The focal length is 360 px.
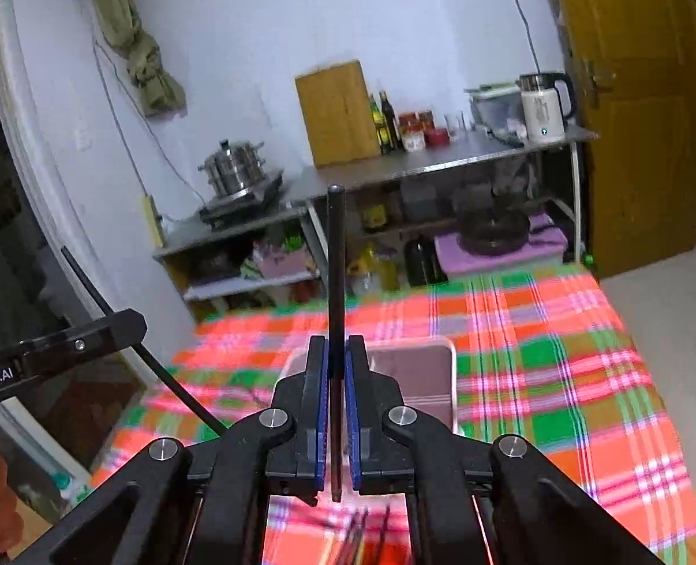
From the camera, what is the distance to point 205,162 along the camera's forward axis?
1.333 metres

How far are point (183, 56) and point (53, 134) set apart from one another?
0.786 meters

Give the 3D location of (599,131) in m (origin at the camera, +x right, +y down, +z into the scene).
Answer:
(0.973, -0.553, 1.014)

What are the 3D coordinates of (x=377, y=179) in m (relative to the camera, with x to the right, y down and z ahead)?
(0.101, -0.350, 1.171)

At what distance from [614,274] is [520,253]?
2.007ft

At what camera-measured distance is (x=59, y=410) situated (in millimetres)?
1592

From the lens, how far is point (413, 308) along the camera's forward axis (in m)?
0.556

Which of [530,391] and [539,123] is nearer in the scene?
[530,391]

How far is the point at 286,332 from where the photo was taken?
1.986 ft

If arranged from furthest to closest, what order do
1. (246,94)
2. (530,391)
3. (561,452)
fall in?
(246,94) → (530,391) → (561,452)

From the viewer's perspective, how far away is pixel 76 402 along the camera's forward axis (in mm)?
1627

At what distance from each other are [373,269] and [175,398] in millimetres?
1203

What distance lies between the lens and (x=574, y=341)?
1.221ft

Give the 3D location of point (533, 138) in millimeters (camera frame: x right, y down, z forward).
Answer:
(654, -487, 1043)

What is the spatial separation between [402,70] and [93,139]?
4.412 ft

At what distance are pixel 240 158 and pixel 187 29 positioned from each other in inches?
31.67

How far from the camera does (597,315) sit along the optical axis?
397mm

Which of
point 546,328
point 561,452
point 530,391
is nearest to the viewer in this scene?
point 561,452

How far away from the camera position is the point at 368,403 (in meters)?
0.087

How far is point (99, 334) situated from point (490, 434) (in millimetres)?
351

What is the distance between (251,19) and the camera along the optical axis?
49.32 inches

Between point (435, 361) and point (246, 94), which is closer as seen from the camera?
point (435, 361)

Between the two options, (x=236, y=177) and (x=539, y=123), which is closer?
(x=539, y=123)
